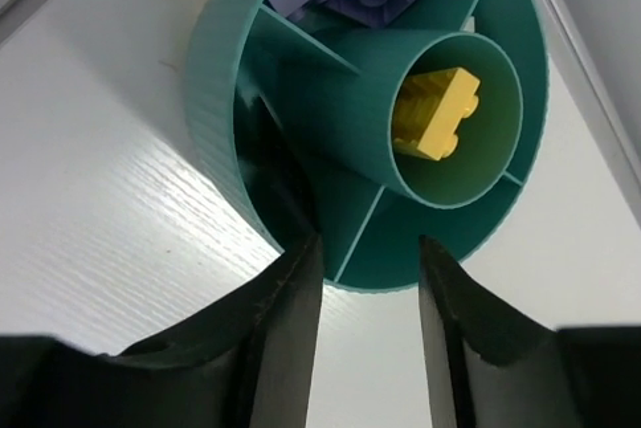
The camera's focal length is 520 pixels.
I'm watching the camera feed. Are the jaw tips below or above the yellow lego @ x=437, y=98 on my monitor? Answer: below
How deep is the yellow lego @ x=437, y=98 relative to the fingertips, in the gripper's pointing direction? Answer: 0.056m
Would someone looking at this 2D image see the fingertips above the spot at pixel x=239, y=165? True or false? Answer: false
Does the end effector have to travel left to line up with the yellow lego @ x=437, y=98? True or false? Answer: false
